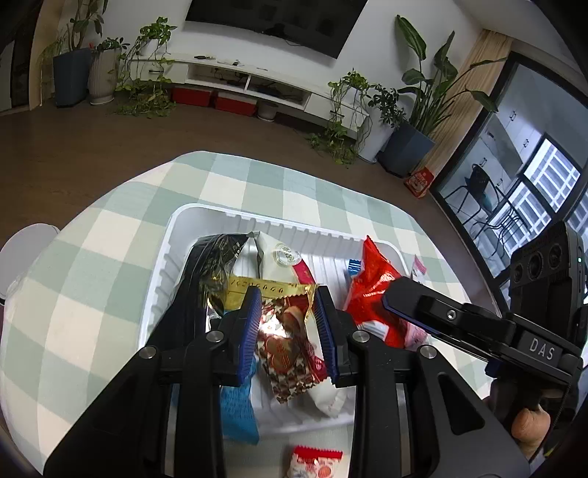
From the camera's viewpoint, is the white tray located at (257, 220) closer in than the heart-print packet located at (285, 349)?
nope
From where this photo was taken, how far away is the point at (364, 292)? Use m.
The point at (364, 292) sits about 0.184m away.
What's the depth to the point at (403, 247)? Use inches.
About 15.0in.
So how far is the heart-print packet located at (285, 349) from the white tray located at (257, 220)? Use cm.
Roughly 14.4cm in a straight line.
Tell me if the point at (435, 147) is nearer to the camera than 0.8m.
nope
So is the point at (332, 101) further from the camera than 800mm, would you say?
yep
